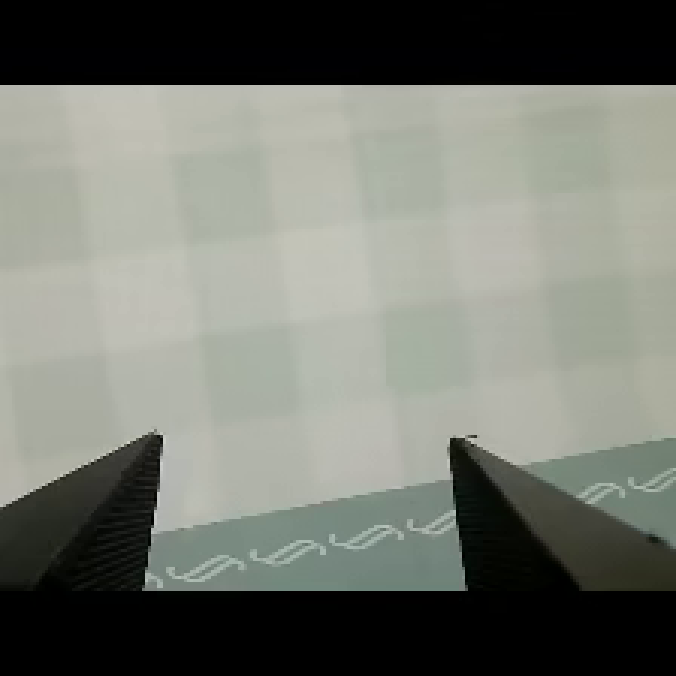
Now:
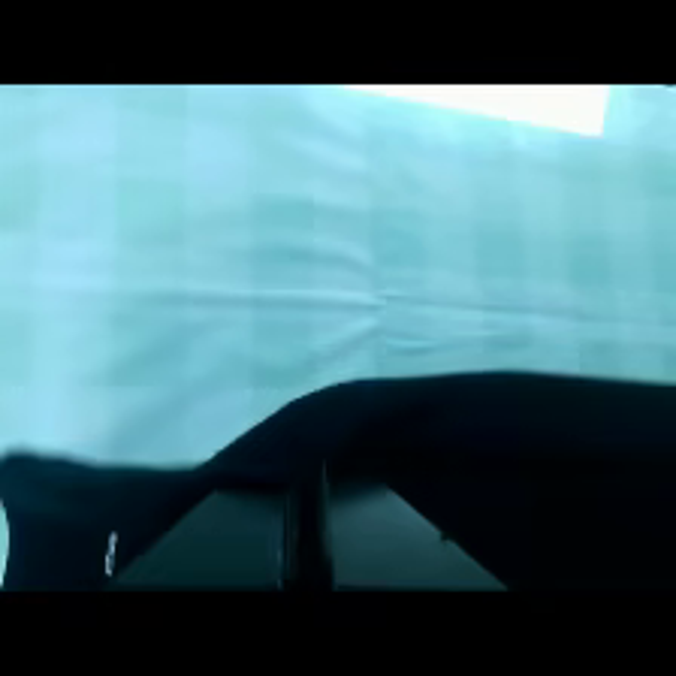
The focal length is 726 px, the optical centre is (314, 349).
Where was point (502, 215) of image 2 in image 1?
out of view
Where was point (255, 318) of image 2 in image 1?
[160, 144]
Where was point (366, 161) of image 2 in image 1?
out of view
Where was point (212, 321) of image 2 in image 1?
[102, 159]
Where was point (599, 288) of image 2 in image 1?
out of view
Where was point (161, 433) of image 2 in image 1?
[57, 317]
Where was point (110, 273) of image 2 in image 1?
out of view
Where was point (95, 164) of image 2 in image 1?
out of view
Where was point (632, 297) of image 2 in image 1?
out of view
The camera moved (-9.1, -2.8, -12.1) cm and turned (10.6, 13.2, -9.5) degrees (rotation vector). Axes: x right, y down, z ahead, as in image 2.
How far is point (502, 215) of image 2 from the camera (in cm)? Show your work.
Match in image 1: out of view, so can't triangulate
Depth by eye: about 48.8 cm
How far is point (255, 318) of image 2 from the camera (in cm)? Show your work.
Match in image 1: (160, 144)
Lens distortion: small
Without the rotation = (160, 144) rotated by (-10.6, -13.2, 9.5) degrees = (11, 236)
Parallax in x = 11 - 255 = -244 px
Pixels from centre = 11 - 314 = -303 px
Depth = (focal length * move right - pixels from centre * move ahead) / parallax = (726 * (-9.1) - (-303) * (-12.1)) / (-244) = (-6606.6 - 3666.3) / (-244) = -10272.9 / (-244) = 42.1 cm
